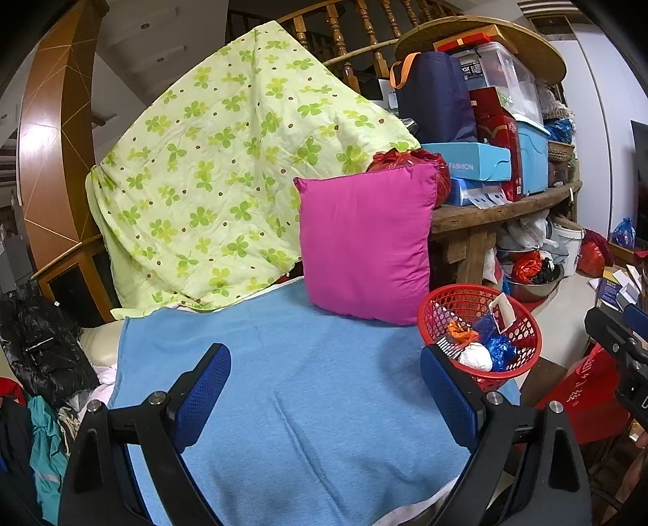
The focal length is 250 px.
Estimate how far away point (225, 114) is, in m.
0.912
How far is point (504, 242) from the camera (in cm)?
102.9
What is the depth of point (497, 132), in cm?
56.5
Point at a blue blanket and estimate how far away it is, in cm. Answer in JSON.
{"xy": [325, 428], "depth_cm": 36.6}
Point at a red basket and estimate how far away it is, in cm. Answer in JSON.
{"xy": [462, 304], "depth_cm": 45.3}
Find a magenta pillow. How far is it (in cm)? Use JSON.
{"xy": [363, 225], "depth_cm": 51.4}
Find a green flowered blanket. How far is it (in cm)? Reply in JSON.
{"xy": [194, 198], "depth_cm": 97.3}
